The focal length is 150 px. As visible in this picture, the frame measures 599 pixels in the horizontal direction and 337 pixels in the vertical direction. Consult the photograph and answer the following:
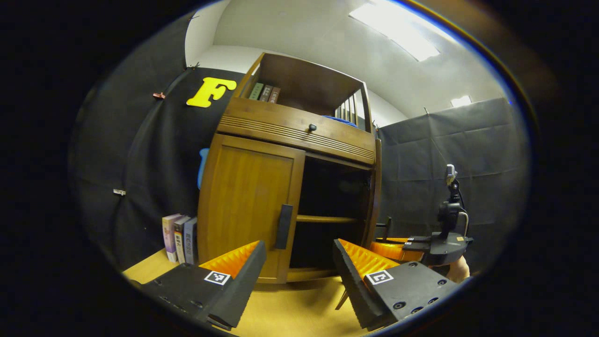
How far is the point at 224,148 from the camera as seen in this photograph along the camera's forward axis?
38.1 centimetres

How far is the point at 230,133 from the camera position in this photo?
0.392 metres

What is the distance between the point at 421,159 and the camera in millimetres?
886

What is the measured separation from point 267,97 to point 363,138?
54.5 centimetres

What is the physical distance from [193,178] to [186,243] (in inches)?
16.91

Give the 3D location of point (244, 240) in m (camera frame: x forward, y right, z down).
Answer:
(0.363, -0.152, 0.226)

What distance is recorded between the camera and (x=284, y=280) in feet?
1.232

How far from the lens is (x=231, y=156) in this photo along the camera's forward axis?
38.5cm

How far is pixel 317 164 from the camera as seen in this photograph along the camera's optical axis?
22.09 inches

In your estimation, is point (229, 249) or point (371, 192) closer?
point (229, 249)

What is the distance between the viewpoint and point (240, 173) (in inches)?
15.22

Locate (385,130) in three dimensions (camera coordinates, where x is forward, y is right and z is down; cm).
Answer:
(125.4, 86.7, -44.7)

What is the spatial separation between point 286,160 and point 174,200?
0.713 meters

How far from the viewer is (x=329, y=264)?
0.540m

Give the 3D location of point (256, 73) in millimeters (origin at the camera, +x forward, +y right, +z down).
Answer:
(632, -225, -595)

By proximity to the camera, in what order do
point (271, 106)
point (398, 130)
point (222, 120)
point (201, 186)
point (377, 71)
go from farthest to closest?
point (377, 71)
point (398, 130)
point (271, 106)
point (222, 120)
point (201, 186)

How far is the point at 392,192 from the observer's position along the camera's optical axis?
3.423ft

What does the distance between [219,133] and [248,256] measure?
40.1 cm

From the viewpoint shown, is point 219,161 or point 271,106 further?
point 271,106

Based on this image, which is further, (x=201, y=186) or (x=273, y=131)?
(x=273, y=131)

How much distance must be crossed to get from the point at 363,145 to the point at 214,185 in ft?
1.708

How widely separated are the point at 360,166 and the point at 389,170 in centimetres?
83.8

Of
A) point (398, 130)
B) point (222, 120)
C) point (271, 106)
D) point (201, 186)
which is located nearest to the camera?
point (201, 186)
